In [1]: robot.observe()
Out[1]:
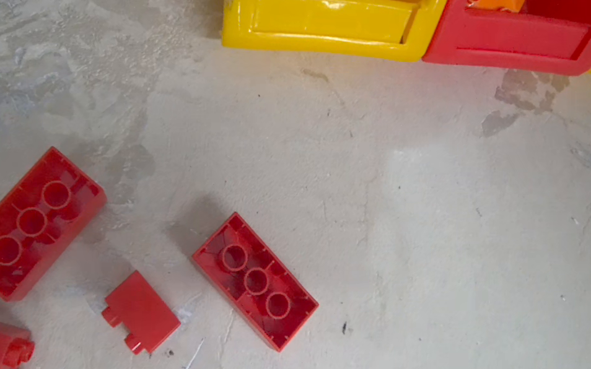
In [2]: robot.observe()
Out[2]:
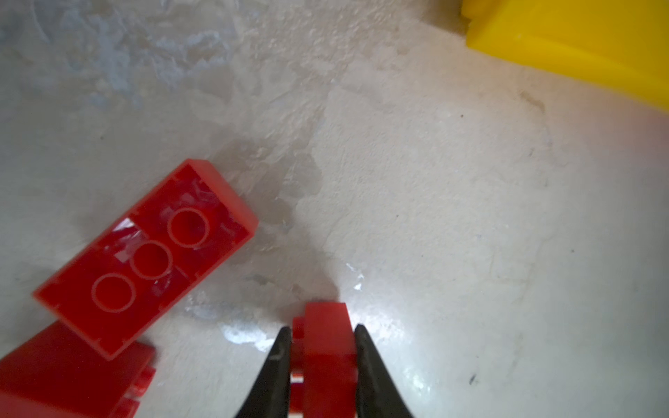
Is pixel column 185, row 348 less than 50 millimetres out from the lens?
No
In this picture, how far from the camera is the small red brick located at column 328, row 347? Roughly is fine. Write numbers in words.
Eighty millimetres
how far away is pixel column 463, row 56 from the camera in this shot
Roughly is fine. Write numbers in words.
One hundred nine millimetres
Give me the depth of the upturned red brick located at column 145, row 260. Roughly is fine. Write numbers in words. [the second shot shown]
Eighty-one millimetres
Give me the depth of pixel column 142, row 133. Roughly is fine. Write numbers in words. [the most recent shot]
Ninety-three millimetres
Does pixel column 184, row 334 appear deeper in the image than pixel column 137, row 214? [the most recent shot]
Yes
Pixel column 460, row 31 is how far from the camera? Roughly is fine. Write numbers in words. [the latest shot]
One hundred seven millimetres
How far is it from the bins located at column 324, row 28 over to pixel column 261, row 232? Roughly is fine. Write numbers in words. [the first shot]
One hundred nine millimetres
